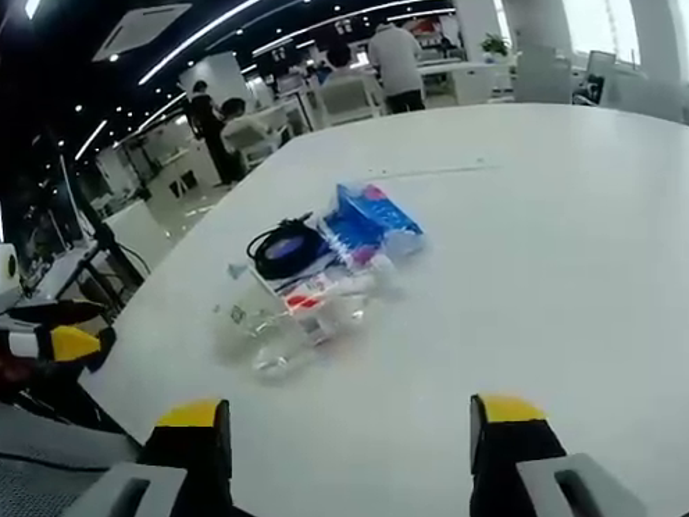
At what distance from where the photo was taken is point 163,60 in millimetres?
3765

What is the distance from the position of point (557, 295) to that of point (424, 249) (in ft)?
0.559

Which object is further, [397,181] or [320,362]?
[397,181]

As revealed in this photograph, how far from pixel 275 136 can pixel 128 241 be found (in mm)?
1710

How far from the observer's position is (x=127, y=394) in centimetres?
30.3

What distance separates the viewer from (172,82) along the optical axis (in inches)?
172.29

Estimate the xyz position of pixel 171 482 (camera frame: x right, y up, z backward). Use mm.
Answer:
(-45, -57, -49)

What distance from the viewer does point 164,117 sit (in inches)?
184.02

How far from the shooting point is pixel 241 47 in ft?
14.449

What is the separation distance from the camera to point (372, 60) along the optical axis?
227.6 centimetres

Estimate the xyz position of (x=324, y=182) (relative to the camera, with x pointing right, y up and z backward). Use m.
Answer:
(-0.045, 0.168, -0.636)

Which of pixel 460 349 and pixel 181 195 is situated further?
pixel 181 195

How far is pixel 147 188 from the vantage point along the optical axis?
476.4cm

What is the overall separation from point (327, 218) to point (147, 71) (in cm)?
620.4

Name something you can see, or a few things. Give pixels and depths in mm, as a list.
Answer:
- red cap [303,302]: 265 mm

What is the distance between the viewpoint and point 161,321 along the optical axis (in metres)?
0.415

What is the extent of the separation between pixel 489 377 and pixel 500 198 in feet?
0.957

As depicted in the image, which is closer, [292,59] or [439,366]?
[439,366]
